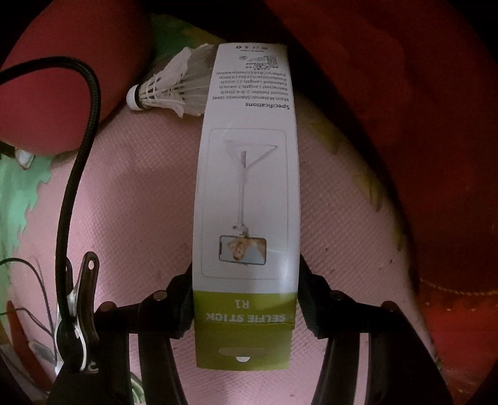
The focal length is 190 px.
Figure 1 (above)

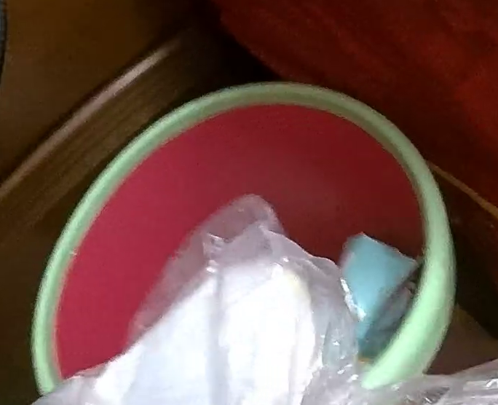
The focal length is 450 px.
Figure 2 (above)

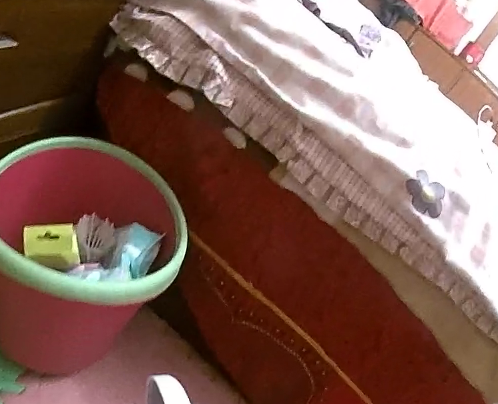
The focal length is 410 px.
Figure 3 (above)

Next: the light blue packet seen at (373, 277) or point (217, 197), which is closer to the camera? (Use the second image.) light blue packet seen at (373, 277)
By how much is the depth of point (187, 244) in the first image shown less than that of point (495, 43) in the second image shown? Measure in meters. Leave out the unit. 0.055
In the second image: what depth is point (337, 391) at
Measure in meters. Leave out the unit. 0.132
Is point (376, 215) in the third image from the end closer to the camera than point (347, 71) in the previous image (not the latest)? Yes
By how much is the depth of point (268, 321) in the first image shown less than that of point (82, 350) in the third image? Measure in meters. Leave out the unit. 0.375
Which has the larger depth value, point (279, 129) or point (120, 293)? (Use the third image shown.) point (279, 129)
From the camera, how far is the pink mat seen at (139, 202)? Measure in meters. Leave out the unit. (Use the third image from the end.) 0.122
